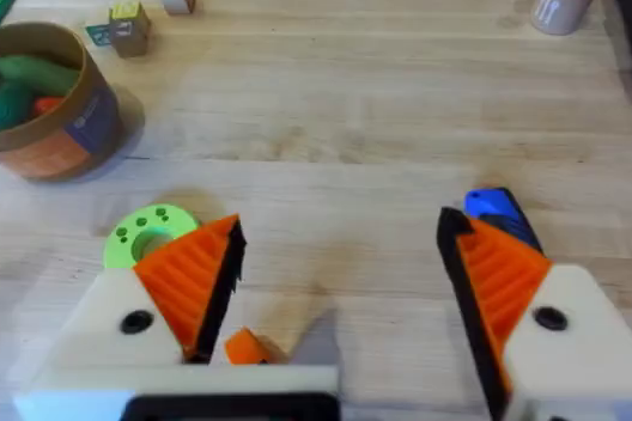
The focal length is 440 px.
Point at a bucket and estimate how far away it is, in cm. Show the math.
Position in the image: (56, 146)
Edges: (33, 23), (33, 178)
Size in the image = 178 - 23 = 155 px
True size ≈ 15.5 cm
Distance = focal length * true size / size in the image = 440 * 15.5 / 155 = 44.0 cm
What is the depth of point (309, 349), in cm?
37.5
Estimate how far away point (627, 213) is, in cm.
42.6
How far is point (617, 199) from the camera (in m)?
0.433
